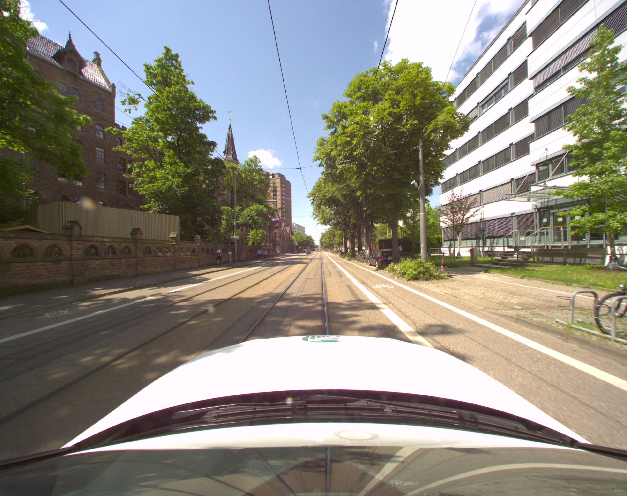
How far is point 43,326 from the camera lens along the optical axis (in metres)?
5.18

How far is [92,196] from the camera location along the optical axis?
3060 cm

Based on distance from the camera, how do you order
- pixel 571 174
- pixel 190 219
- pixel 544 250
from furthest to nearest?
pixel 190 219, pixel 544 250, pixel 571 174

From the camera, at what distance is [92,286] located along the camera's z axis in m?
10.7

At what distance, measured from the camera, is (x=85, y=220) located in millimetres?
15011

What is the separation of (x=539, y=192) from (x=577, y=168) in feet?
21.9

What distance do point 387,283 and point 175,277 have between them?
12.0 meters

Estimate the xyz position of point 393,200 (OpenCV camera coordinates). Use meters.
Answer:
(4.48, -2.71, 13.90)

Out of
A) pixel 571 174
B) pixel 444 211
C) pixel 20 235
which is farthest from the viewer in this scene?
pixel 444 211

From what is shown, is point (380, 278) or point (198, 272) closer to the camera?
point (380, 278)

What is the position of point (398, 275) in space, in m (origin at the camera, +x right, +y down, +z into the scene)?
(4.28, 1.51, 12.43)

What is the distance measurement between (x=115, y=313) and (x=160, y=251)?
1166 centimetres

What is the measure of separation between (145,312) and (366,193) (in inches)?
556

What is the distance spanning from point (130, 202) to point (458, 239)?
1858 inches

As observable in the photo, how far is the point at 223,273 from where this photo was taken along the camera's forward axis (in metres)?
17.0

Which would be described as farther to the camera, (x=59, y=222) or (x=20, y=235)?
(x=59, y=222)

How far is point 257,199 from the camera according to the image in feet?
133

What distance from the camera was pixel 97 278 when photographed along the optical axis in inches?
453

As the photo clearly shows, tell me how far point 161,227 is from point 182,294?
45.2ft

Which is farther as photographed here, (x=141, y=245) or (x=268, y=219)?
(x=268, y=219)

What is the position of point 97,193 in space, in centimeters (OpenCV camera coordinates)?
(-2916, -695, 3110)

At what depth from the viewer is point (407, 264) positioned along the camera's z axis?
1215 centimetres

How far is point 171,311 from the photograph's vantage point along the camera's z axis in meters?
6.11
